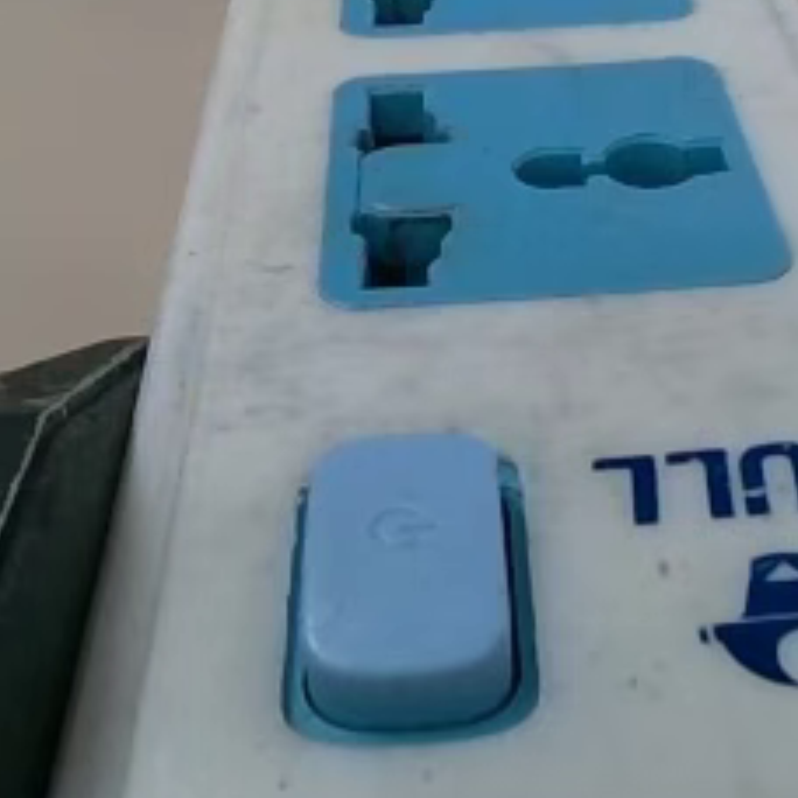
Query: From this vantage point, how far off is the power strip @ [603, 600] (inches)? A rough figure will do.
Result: 3
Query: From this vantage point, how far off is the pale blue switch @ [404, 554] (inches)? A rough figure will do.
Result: 3
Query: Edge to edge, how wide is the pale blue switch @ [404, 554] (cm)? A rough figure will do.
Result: 1
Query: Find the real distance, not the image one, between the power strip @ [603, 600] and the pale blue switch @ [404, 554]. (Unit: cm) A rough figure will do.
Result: 1
